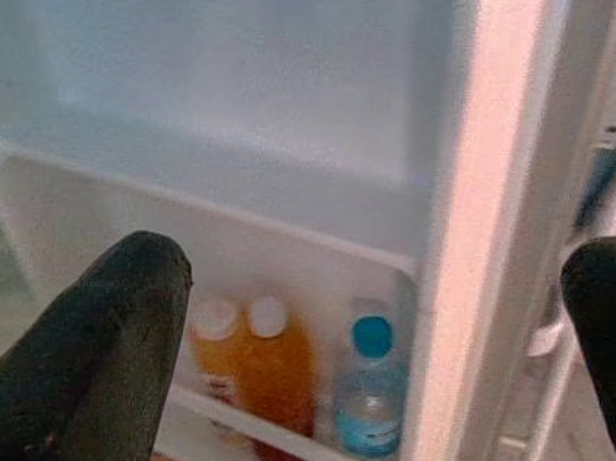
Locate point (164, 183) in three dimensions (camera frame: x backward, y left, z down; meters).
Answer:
(-0.373, 0.090, -0.029)

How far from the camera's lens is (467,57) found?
22.0 cm

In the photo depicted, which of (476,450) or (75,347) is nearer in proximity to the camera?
(75,347)

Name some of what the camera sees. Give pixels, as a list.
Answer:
- blue-capped water bottle (370, 388)

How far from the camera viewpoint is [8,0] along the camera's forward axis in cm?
40.0

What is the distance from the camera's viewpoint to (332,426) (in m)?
0.522

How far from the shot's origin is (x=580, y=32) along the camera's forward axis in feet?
0.827

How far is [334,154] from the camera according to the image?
37.3cm

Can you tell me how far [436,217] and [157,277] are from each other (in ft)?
0.651

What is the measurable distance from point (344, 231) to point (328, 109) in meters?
0.080

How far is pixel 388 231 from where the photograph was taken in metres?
0.328

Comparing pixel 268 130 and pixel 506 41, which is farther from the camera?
pixel 268 130

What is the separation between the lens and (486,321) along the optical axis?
0.371 metres

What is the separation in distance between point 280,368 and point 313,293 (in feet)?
0.235

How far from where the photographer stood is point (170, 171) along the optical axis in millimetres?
381

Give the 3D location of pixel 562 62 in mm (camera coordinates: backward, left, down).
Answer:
(-262, -116, -77)

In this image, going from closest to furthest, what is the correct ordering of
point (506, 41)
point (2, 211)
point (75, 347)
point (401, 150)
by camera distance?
point (75, 347) < point (506, 41) < point (401, 150) < point (2, 211)

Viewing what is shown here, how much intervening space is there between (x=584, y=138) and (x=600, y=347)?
21.3 cm
